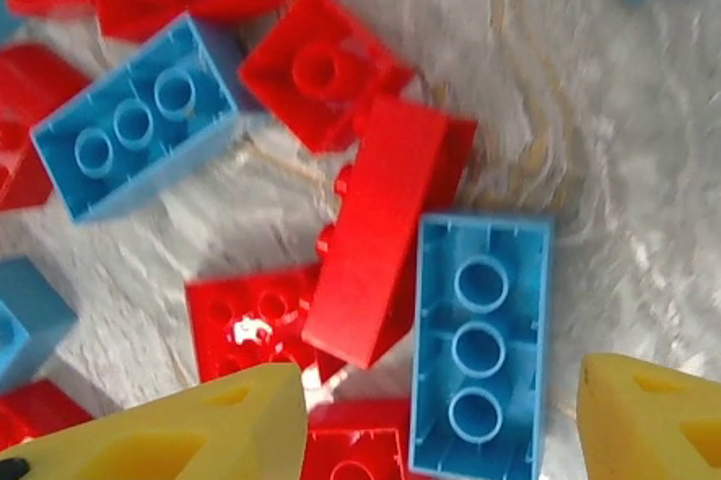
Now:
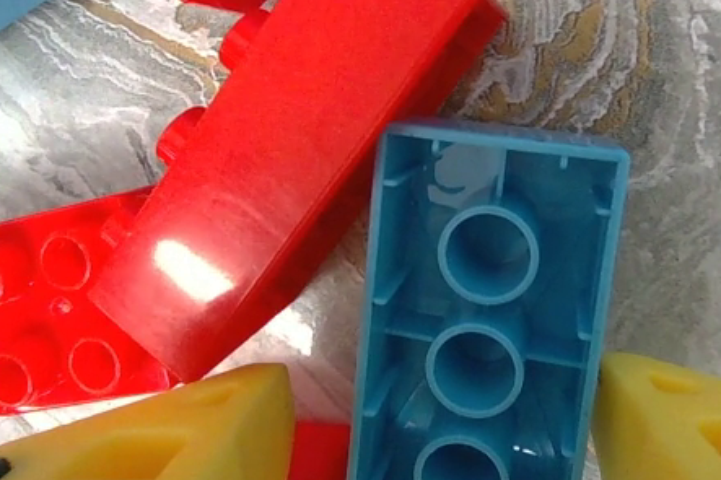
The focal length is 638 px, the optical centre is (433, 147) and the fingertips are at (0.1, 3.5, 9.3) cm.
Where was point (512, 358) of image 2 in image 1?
[497, 341]
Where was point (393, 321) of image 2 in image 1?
[433, 326]
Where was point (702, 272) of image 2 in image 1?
[617, 292]
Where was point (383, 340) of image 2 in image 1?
[428, 337]
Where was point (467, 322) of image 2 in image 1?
[473, 322]
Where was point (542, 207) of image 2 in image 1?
[511, 256]
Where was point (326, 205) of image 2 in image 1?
[401, 266]
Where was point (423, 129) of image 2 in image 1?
[445, 216]
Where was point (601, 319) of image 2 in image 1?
[542, 316]
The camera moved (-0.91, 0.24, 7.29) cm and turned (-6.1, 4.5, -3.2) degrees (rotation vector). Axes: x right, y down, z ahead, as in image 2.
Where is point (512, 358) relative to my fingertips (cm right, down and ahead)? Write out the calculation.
Match in image 1: (497, 341)
Lens distortion: small
Corrected for the turn = (497, 341) rotated by (6.1, -4.5, 3.2) degrees = (437, 270)
Shift in y = 270 - 358 = -88 px
Pixels from centre = 270 - 147 = 123 px
Depth = (focal length * move down - pixels from centre * move ahead) / shift = (638 * 0.24 - 123 * 7.29) / (-88) = (153.12 - 896.67) / (-88) = -743.55 / (-88) = 8.4 cm
Right of the camera = (x - centre x) * depth / focal length = (512 - 433) * 8.4 / 638 = 1.0 cm
Down from the camera = (y - centre y) * depth / focal length = (358 - 147) * 8.4 / 638 = 2.8 cm
Offset = (right, down, depth) - fingertips = (1.0, 2.8, 8.4) - (0.1, 3.5, 9.3) = (0.9, -0.7, -0.9) cm
If I closed now, would that point be between the fingertips? maybe
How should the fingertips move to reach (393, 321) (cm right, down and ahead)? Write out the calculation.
Match in image 1: (433, 326)
Lens distortion: small
Corrected for the turn = (433, 326) rotated by (6.1, -4.5, 3.2) degrees = (375, 253)
Shift in y = 253 - 321 = -68 px
Pixels from centre = 253 - 147 = 106 px
Depth = (focal length * move down - pixels from centre * move ahead) / shift = (638 * 0.24 - 106 * 7.29) / (-68) = (153.12 - 772.74) / (-68) = -619.62 / (-68) = 9.1 cm
Right of the camera = (x - centre x) * depth / focal length = (393 - 433) * 9.1 / 638 = -0.6 cm
Down from the camera = (y - centre y) * depth / focal length = (321 - 147) * 9.1 / 638 = 2.5 cm
Offset = (right, down, depth) - fingertips = (-0.6, 2.5, 9.1) - (0.1, 3.5, 9.3) = (-0.7, -1.0, -0.2) cm
If I closed now, would that point be between the fingertips? maybe
